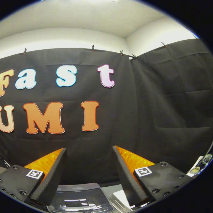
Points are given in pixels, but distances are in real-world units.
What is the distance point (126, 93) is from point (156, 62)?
0.568m

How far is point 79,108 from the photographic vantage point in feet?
2.763

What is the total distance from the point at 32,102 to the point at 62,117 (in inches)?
12.66

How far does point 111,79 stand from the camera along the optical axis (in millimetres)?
999

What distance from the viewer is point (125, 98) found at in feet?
3.456

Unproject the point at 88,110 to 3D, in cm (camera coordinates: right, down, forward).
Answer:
(-16.9, 4.0, 87.7)

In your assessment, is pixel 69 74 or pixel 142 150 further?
pixel 142 150

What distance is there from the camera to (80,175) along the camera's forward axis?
795mm

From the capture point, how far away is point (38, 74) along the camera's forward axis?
0.679 meters

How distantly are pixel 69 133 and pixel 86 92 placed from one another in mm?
475

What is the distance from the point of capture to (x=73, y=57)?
2.724ft

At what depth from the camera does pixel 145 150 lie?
953 millimetres

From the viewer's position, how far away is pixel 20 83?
1.961ft

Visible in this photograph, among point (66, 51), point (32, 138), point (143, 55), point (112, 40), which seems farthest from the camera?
point (112, 40)

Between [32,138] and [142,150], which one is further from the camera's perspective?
[142,150]

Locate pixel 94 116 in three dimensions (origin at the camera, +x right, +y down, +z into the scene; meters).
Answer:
(-0.115, 0.115, 0.899)

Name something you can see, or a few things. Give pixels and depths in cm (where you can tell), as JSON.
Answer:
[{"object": "washing machine", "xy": [77, 198]}, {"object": "black cloth wall", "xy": [163, 103], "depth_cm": 84.1}]

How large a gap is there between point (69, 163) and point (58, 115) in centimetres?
60.4
